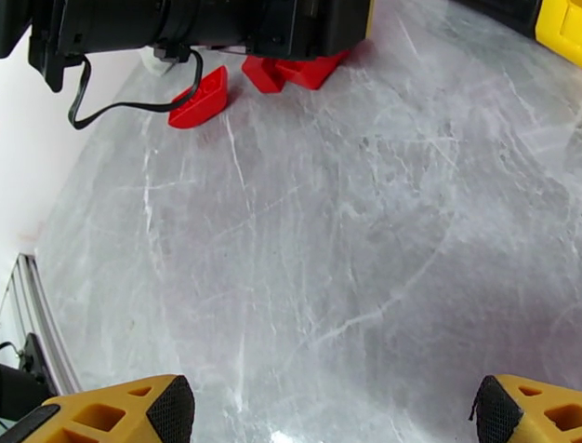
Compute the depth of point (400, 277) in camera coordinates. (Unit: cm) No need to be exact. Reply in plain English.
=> In camera coordinates, point (400, 277) has a depth of 18cm.
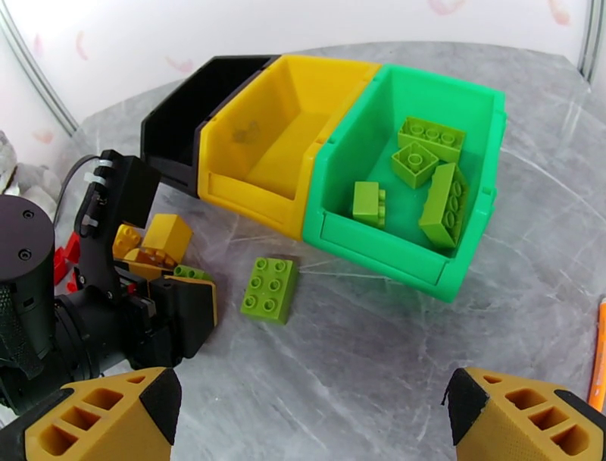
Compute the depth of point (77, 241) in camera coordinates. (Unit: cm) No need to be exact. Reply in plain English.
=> In camera coordinates, point (77, 241) has a depth of 32cm.
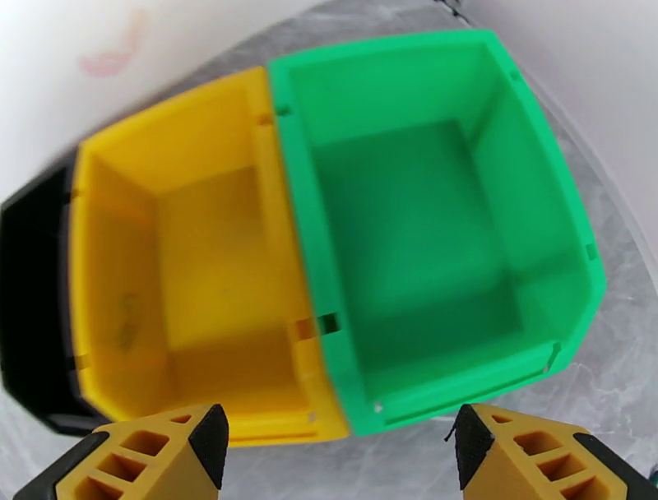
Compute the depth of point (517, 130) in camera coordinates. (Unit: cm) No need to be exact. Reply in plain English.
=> In camera coordinates, point (517, 130) has a depth of 14cm.
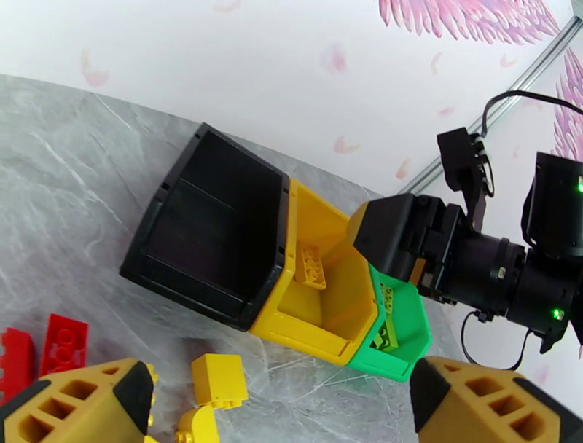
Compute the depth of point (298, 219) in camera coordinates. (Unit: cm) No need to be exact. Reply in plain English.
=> In camera coordinates, point (298, 219) has a depth of 39cm.
